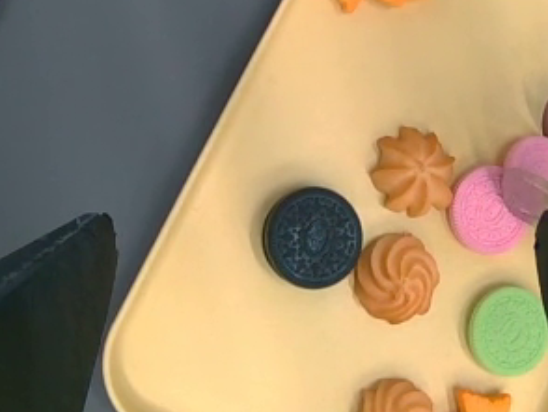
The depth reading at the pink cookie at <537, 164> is 0.36 m.
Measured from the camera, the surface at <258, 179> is 0.33 m away.
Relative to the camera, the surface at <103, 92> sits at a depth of 0.32 m.
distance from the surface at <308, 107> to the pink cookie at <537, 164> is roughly 0.12 m
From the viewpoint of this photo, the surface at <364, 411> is 0.34 m away.
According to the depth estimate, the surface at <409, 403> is 0.34 m from the camera.
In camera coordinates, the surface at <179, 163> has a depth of 0.33 m.
